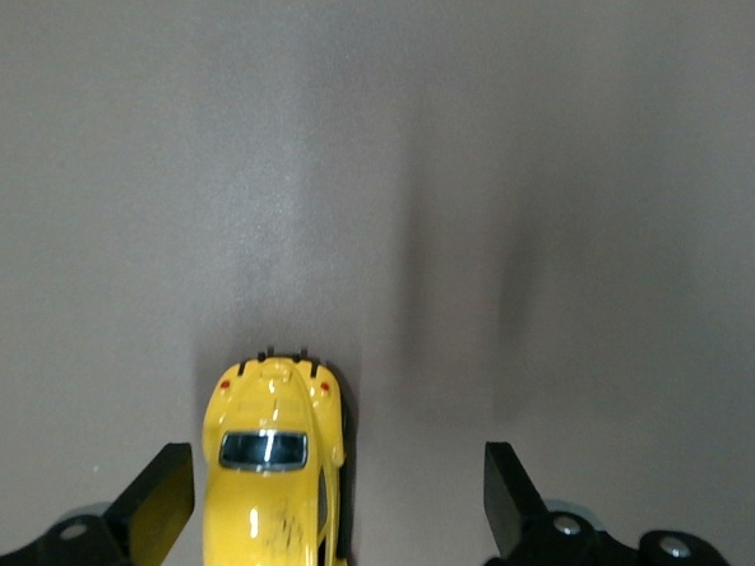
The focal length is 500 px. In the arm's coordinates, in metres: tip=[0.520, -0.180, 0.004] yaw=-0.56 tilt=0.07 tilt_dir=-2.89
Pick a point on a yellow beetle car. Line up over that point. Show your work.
Yellow beetle car: pixel (274, 463)
Spot straight below the gripper: (340, 452)
Error right in the image ≈ -0.017 m
Error up in the image ≈ 0.008 m, ignoring height (the point only appears below the landing spot because of the viewpoint)
Image right, in the arm's axes = (cos(yaw), sin(yaw)) = (cos(-0.56), sin(-0.56)) = (0.847, -0.531)
Image up, in the arm's axes = (-sin(yaw), cos(yaw)) = (0.531, 0.847)
Move = error right · image right + error up · image up = -0.017 · (0.847, -0.531) + 0.008 · (0.531, 0.847) = (-0.010, 0.016) m
Target = tip + move = (0.520, -0.180) + (-0.010, 0.016) = (0.510, -0.164) m
Distance to move = √((-0.010)² + 0.016²) = 0.019 m
Lined up already (within 0.02 m)? 0.019 < 0.02, so yes
